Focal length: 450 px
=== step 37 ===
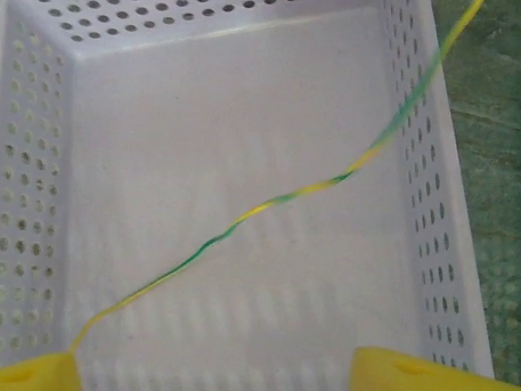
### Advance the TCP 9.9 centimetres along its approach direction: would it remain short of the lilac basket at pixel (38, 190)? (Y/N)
Y

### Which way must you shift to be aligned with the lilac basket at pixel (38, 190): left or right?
Left

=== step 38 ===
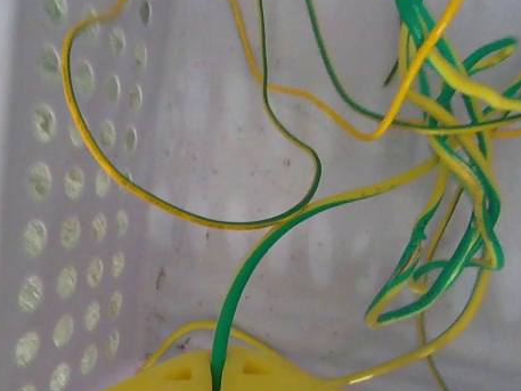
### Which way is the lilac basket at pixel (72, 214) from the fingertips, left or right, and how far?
4 centimetres to the left

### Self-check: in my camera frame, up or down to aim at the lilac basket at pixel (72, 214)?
Up

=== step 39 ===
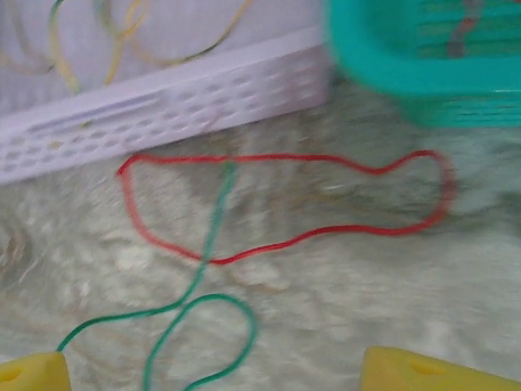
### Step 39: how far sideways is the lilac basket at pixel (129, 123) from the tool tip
4 centimetres to the left

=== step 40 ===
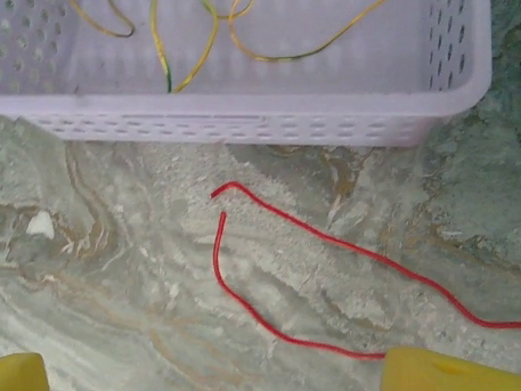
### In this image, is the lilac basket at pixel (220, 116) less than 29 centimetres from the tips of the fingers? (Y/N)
Y

